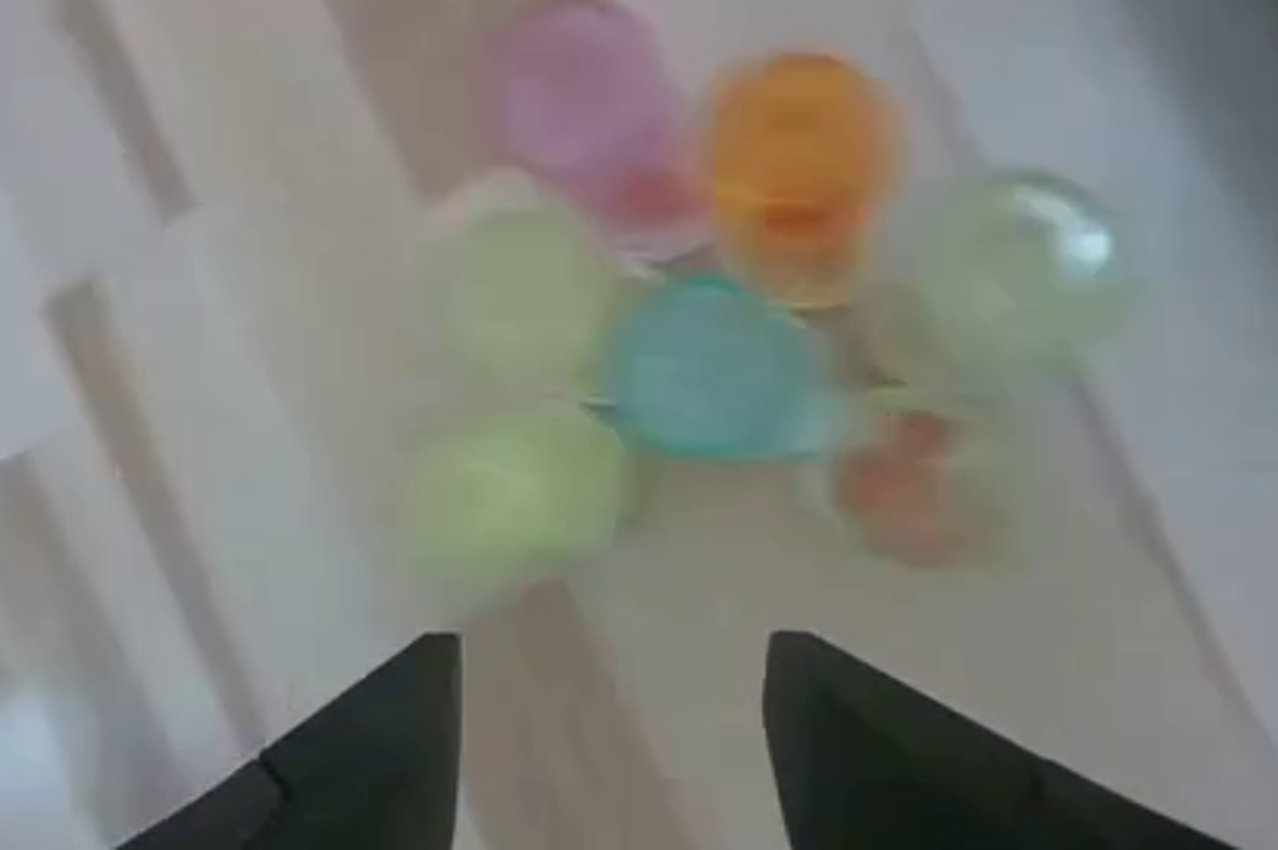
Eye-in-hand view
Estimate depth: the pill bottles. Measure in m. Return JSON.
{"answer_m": 0.119}

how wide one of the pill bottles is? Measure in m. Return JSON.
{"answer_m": 0.027}

